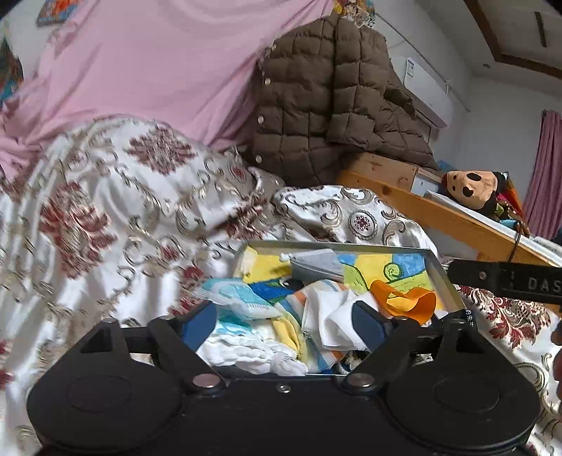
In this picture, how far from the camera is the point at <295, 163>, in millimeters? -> 769mm from the camera.
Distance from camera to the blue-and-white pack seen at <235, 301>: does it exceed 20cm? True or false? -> True
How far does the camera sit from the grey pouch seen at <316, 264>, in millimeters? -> 413mm, roughly.
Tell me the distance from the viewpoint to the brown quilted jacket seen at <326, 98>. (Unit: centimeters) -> It's about 72.6cm away.
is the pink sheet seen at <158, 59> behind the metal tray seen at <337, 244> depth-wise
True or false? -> True
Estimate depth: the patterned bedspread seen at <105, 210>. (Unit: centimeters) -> The depth is 38.6cm.
